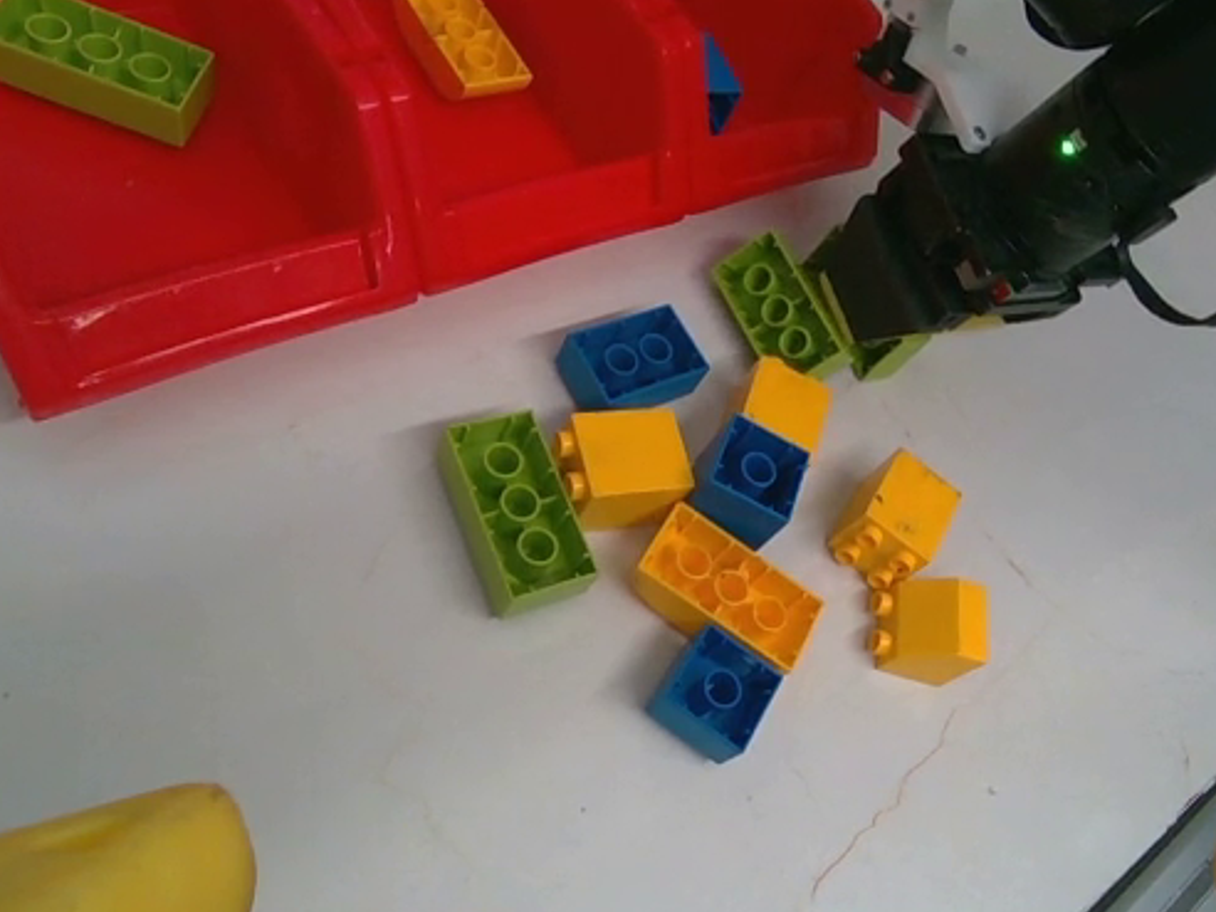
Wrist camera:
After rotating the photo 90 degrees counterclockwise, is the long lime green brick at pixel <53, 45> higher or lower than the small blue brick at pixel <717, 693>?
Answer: lower
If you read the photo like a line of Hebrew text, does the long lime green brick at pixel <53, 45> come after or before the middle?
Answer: after
